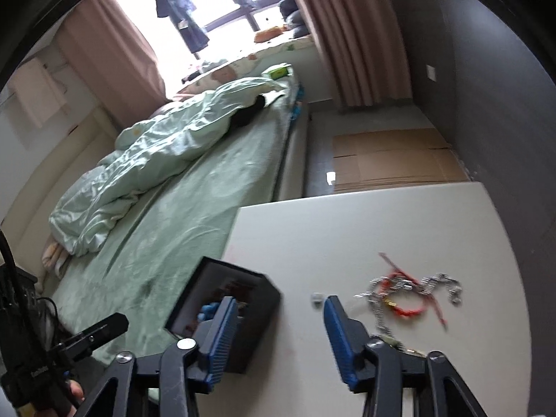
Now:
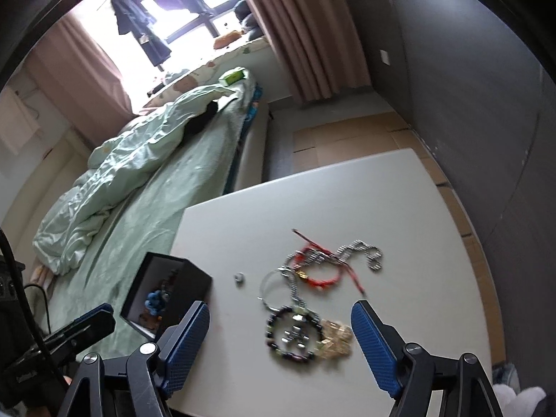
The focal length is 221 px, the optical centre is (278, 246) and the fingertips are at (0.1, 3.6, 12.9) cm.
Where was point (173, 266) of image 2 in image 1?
[236, 276]
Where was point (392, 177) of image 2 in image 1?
[466, 210]
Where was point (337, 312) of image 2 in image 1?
[421, 343]
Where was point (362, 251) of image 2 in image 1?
[444, 283]
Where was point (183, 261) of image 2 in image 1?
[258, 276]
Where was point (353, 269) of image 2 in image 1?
[437, 301]
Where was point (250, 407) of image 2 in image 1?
out of view
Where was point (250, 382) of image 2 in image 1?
[327, 411]
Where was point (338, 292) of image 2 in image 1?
[423, 323]
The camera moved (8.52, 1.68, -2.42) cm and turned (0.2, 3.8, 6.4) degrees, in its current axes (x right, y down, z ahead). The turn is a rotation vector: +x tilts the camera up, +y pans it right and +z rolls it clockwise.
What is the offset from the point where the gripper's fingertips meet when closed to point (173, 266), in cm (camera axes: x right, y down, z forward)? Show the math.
Same point in image 1: (236, 276)
Lens distortion: too large to triangulate
Depth by eye ≈ 29.4 cm
Right of the camera ≈ -15.2 cm
Down from the camera ≈ 2.9 cm
From the fingertips = (right, down, depth) − fingertips = (-15.2, 2.9, 29.4) − (0.1, 3.6, 12.9) = (-15.3, -0.7, 16.5) cm
If I closed now, would that point be between the fingertips? no
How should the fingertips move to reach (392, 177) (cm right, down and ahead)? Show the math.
Same point in image 1: (466, 210)
Lens distortion: too large to triangulate
Depth by eye ≈ 26.2 cm
Right of the camera ≈ 15.6 cm
Down from the camera ≈ -9.5 cm
From the fingertips = (right, down, depth) − fingertips = (15.6, -9.5, 26.2) − (0.1, 3.6, 12.9) = (15.5, -13.1, 13.3) cm
If I closed now, would that point be between the fingertips? no
